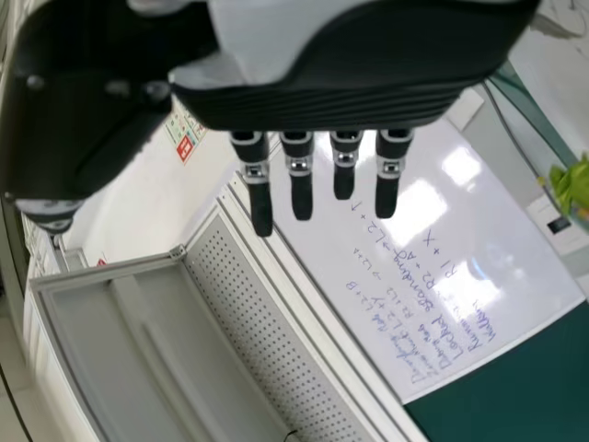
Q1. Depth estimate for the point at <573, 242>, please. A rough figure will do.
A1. The distance from the camera to the point at <573, 242> is 19 inches.

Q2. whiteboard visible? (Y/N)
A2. Y

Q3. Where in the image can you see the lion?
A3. I'd need a view that shows the lion, and this one doesn't.

